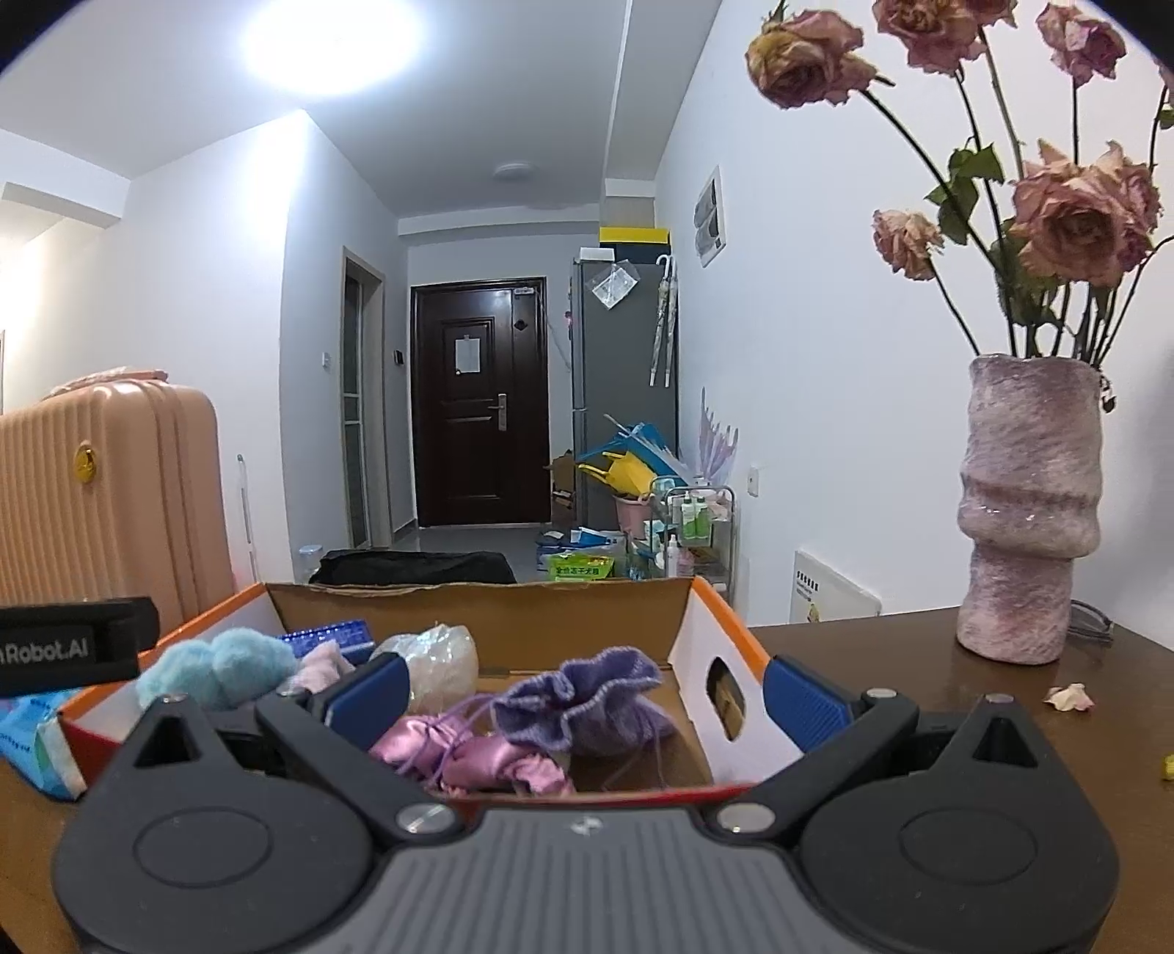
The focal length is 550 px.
To be at the mottled pink vase, must the knitted purple drawstring pouch go farther from the camera or closer to it?
=> Farther.
The knitted purple drawstring pouch stays put; if you carried the mottled pink vase there, would you move it right or left across the image?
=> Left.
In comparison with the mottled pink vase, is the orange-rimmed cardboard box seen at (711, 660) positioned left or right in the photo?
=> Left.
From the camera's viewpoint, does the orange-rimmed cardboard box seen at (711, 660) sit closer or farther than the knitted purple drawstring pouch?
=> Farther.
Which way, up or down in the image, would the orange-rimmed cardboard box seen at (711, 660) have to slide to end up at the mottled pink vase?
=> Up.
If the robot picked up the mottled pink vase, which way would it have to carry it in the image to reach the knitted purple drawstring pouch, down or up?
=> Down.
